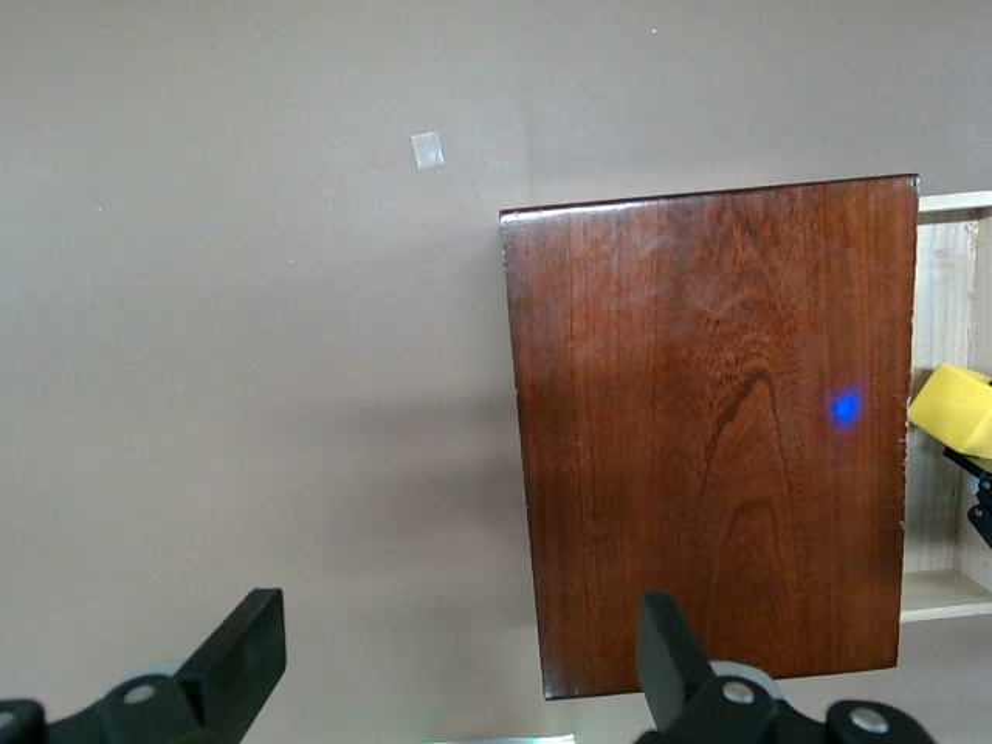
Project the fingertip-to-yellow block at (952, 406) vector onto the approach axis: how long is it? ~28.1 cm.
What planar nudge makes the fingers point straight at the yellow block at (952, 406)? Right by 34.6 cm, up by 1.7 cm.
